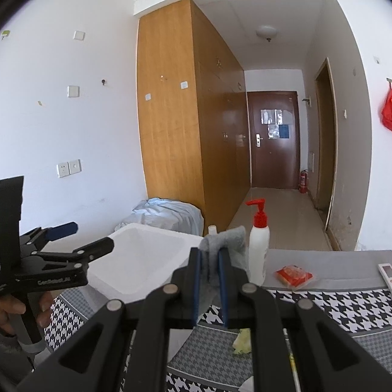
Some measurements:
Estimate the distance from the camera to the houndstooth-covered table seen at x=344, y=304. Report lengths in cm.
Close to 23.9 centimeters.
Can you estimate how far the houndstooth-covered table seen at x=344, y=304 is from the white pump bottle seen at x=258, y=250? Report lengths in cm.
About 23.9 centimeters.
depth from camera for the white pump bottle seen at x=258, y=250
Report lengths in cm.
Looks like 32.6 centimeters.
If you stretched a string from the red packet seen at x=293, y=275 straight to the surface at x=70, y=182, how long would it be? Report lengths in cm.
Roughly 126.0 centimeters.
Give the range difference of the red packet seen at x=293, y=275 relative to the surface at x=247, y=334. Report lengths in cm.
My estimate is 12.1 centimeters.
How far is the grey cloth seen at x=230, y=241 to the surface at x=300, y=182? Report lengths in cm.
Best guess: 374.7 centimeters.
